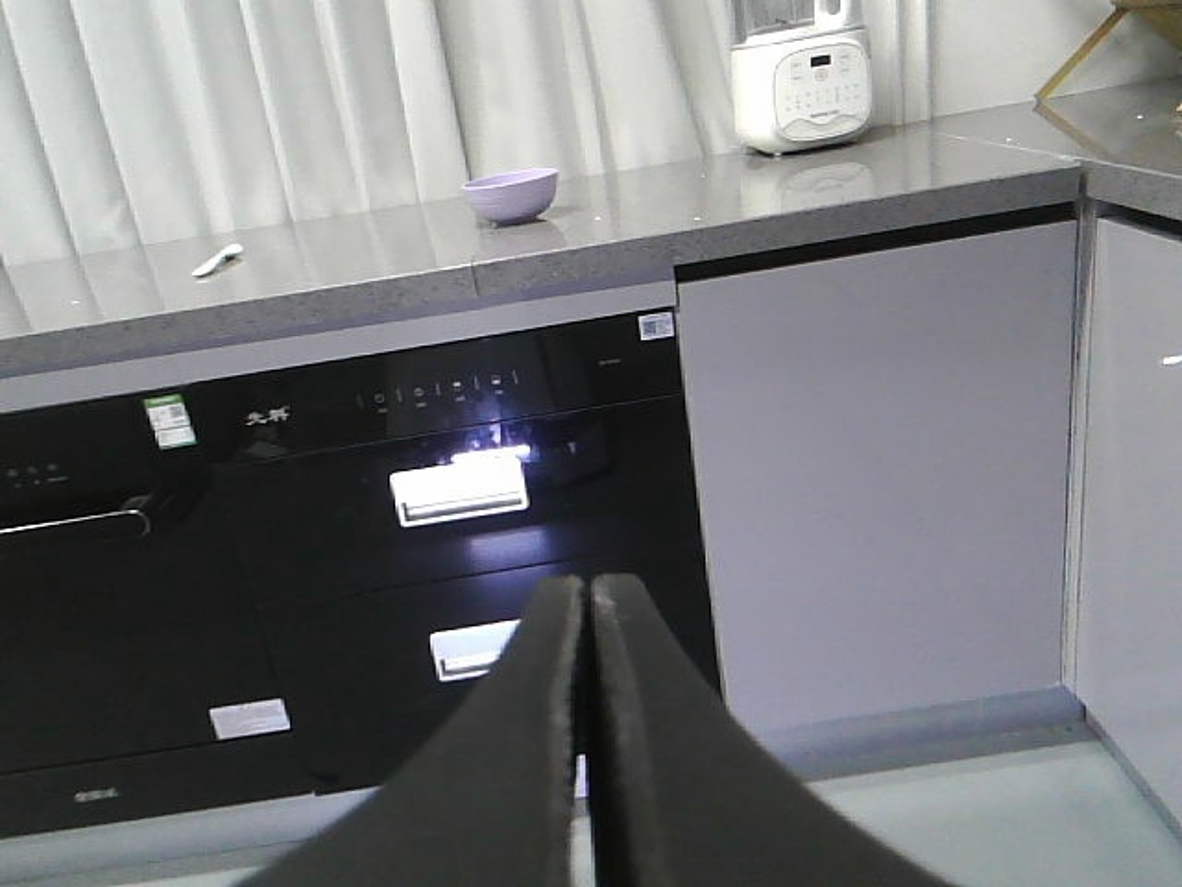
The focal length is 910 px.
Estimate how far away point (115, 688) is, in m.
1.232
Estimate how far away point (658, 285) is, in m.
1.056
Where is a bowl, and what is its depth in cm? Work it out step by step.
Location: (506, 198)
Edges: (470, 204), (554, 190)
Size in pixels = √((554 - 470)² + (204 - 190)²) = 85 px
True size ≈ 11.3 cm
Depth = focal length · true size / size in pixels = 910 · 11.3 / 85 = 121.0 cm
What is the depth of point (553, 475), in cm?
114.1
